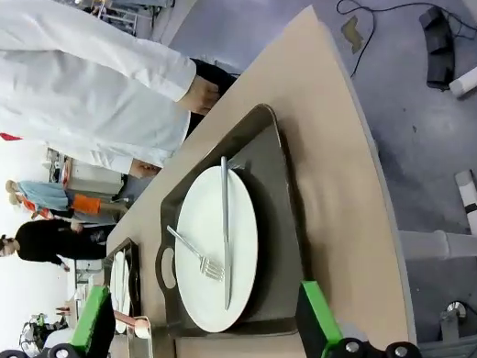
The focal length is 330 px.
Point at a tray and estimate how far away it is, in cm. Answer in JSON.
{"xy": [254, 148], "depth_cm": 46.9}
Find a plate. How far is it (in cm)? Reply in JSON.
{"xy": [199, 218], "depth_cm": 56.9}
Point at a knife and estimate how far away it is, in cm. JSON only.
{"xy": [224, 161], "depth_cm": 48.5}
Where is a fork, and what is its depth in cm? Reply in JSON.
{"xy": [209, 267], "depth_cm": 52.1}
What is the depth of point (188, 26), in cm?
300.4
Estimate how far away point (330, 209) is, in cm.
33.9
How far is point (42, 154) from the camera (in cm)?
453.8
